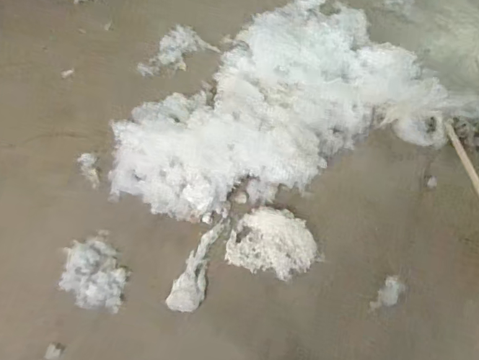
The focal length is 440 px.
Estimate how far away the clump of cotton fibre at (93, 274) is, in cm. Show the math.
Edge pixels: (94, 236), (94, 310)
Real size ≈ 23.1 cm
Size in pixels = 310 - 236 = 74 px
Distance from the camera = focal length * real size / size in pixels = 440 * 23.1 / 74 = 137.4 cm
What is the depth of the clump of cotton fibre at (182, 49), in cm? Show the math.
Edge pixels: (137, 69), (202, 38)
Real size ≈ 28.3 cm
Size in pixels = sqrt((202 - 137)^2 + (69 - 38)^2) = 72 px
Distance from the camera = focal length * real size / size in pixels = 440 * 28.3 / 72 = 172.9 cm
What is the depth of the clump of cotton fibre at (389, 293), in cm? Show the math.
Edge pixels: (395, 275), (373, 310)
Real size ≈ 12.4 cm
Size in pixels = sqrt((395 - 373)^2 + (310 - 275)^2) = 41 px
Distance from the camera = focal length * real size / size in pixels = 440 * 12.4 / 41 = 133.1 cm
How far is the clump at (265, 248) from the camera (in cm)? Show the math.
Edge pixels: (225, 245), (317, 245)
Real size ≈ 29.1 cm
Size in pixels = 317 - 225 = 92 px
Distance from the camera = focal length * real size / size in pixels = 440 * 29.1 / 92 = 139.2 cm
